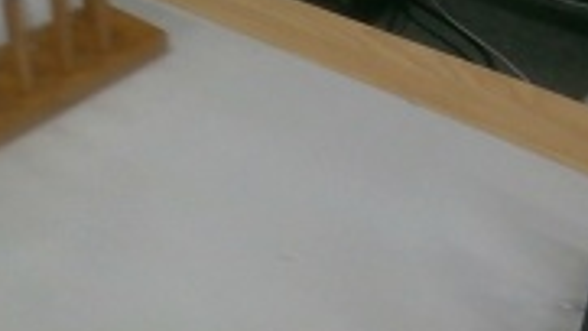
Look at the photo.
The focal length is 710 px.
farther of the spot at pixel (151, 118) and the spot at pixel (371, 254): spot at pixel (151, 118)
the spot at pixel (313, 235) distance to camera (centimeters): 33.8
camera-to-spot at pixel (69, 69) distance (centimeters): 39.6
depth at the spot at pixel (384, 186) (centimeters): 37.0
measured depth of the spot at pixel (43, 293) (centimeters): 29.3
measured depth of the spot at pixel (342, 34) (centimeters): 52.8
